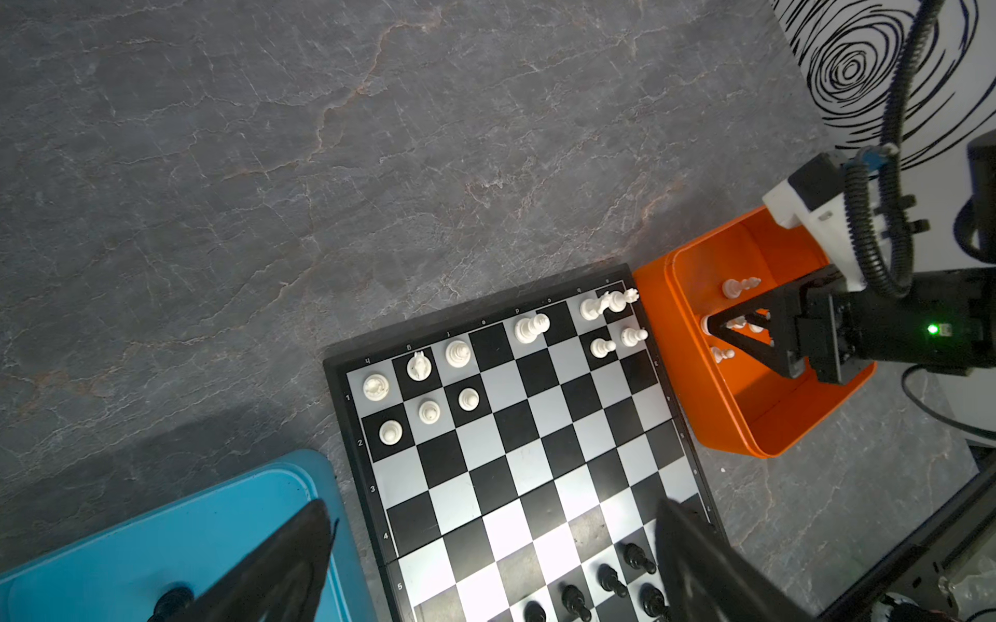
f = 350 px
Which way should the blue tray near (101, 579) be pushed to move it toward the nearest side edge of the photo, left or right?
left
Poking the blue tray near (101, 579) so it moves away from the image's vertical centre line: left or right side?
right
Suppose you trimmed away the right half of the picture. Would most of the orange tray near (755, 398) remain?
no
Want the orange tray near (755, 398) farther from the image centre? Push it from which side, left or right?
left
